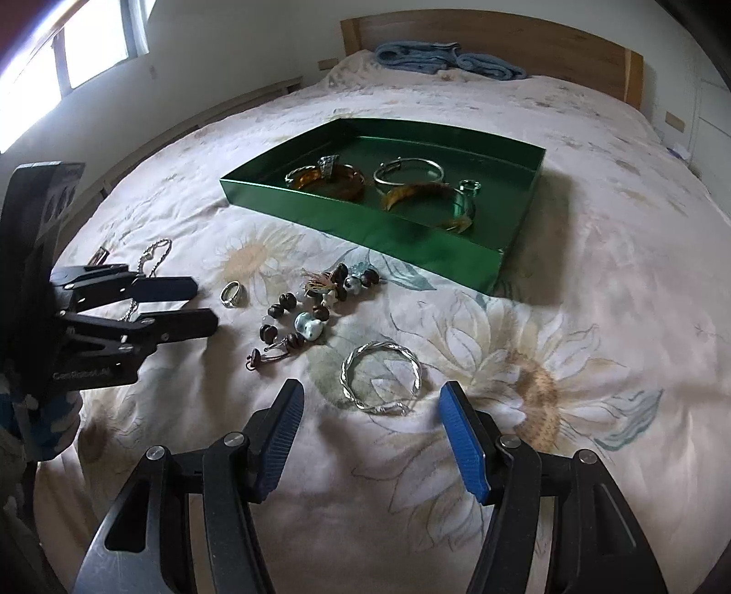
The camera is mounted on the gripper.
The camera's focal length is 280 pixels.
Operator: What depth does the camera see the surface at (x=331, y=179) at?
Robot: The depth is 26.7 centimetres.
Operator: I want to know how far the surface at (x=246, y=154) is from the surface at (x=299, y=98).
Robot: Somewhere around 83.5 centimetres.
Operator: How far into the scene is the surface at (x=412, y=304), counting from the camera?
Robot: It's about 15.7 centimetres away.
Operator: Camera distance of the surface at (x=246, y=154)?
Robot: It's 41.3 centimetres away.
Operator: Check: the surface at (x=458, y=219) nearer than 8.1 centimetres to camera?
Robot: No
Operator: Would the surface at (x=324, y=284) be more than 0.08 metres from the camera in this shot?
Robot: Yes
